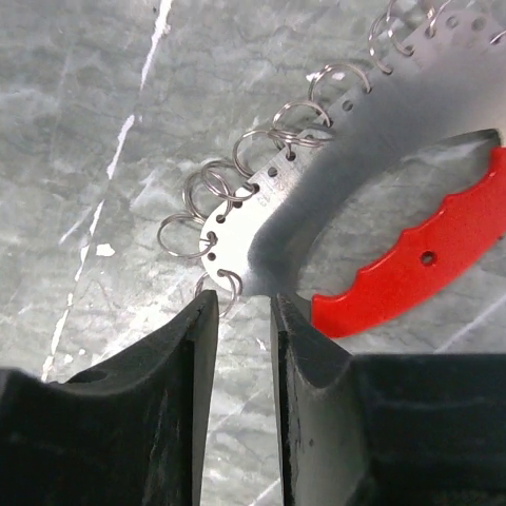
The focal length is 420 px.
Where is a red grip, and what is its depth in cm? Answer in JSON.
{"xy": [431, 253], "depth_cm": 17.4}
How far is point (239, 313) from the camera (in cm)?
19.3
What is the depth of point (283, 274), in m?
0.187
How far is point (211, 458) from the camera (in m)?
0.206
